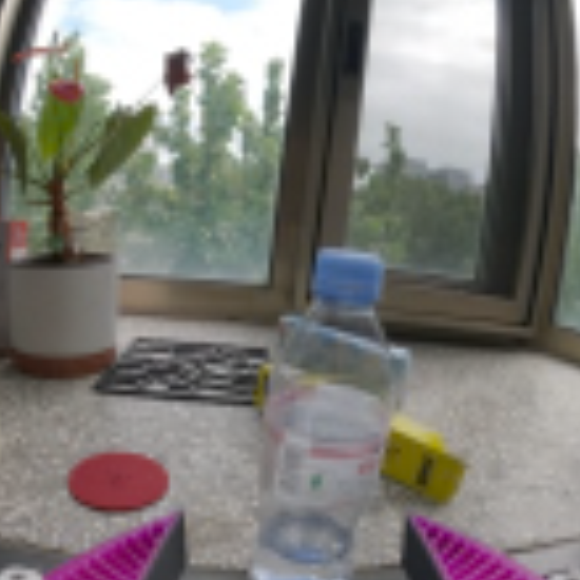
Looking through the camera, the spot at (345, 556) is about 22.9 cm away.
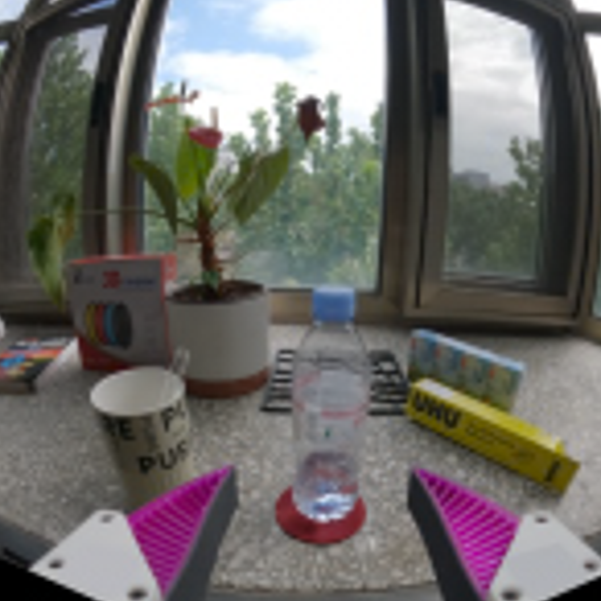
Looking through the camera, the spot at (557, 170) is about 79.6 cm away.
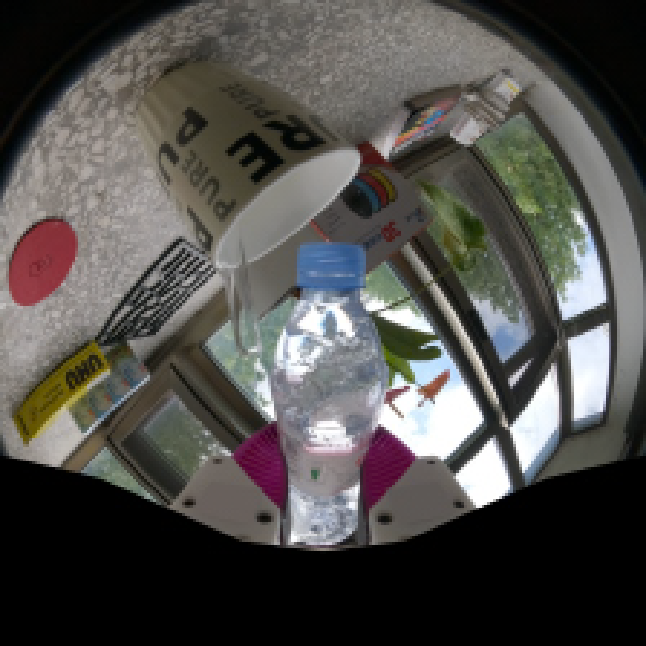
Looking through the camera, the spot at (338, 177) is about 12.5 cm away.
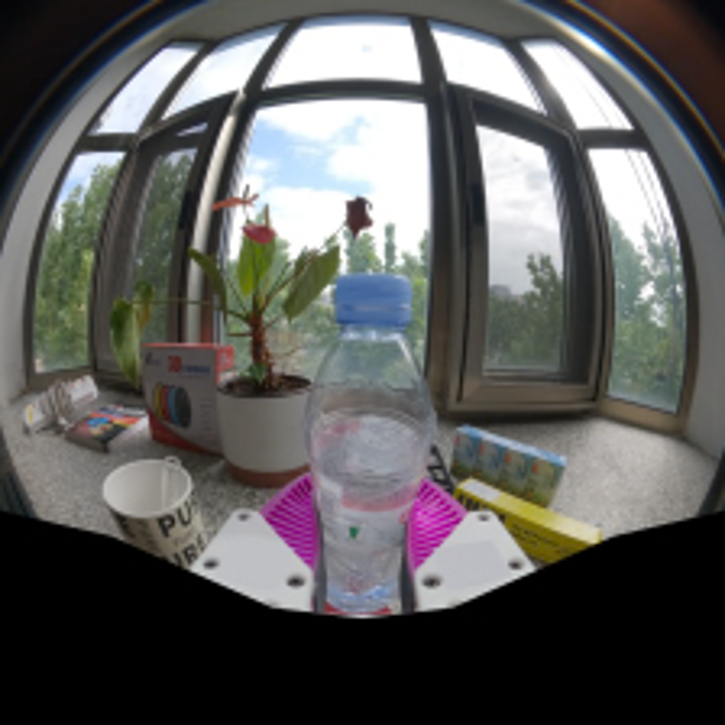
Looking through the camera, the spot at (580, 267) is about 69.5 cm away.
